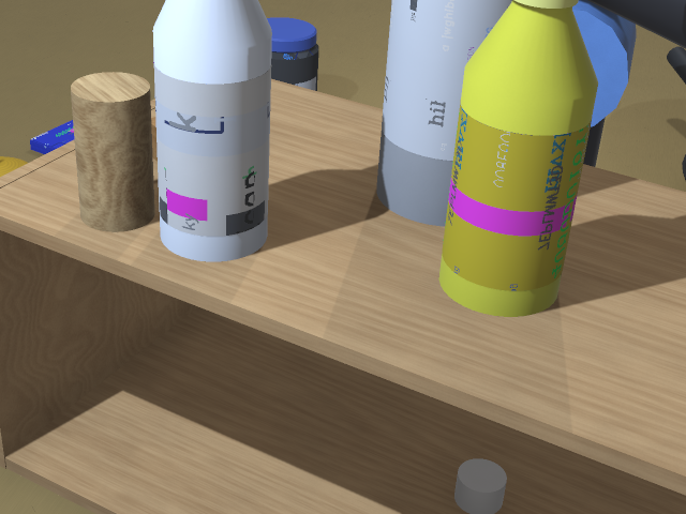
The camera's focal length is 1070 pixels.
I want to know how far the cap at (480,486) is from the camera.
The camera is 64.7 cm from the cap at (480,486).
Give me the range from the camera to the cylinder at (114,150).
Its depth is about 53.8 cm.
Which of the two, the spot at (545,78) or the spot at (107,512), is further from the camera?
The spot at (107,512).
